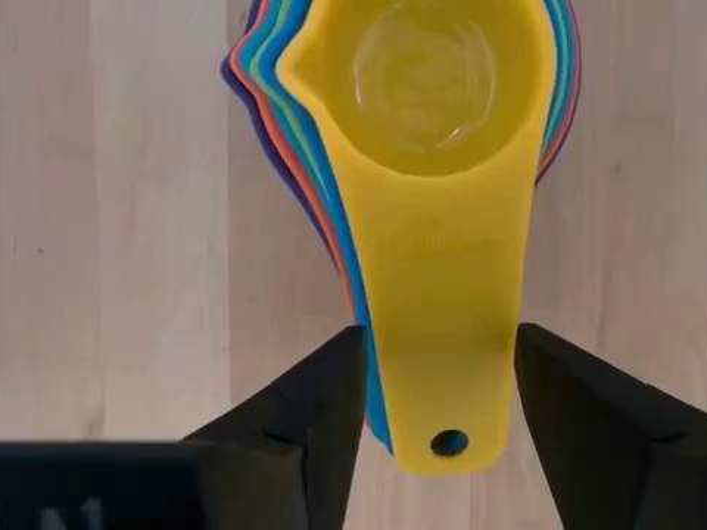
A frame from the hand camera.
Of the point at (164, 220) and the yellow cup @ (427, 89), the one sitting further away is the point at (164, 220).
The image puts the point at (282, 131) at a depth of 10.2 cm.
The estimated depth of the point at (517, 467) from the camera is 17.3 cm.
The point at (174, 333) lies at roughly 17.5 cm from the camera.
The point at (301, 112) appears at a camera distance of 9.7 cm.
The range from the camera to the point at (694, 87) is 15.8 cm.
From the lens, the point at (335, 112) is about 9.7 cm away.
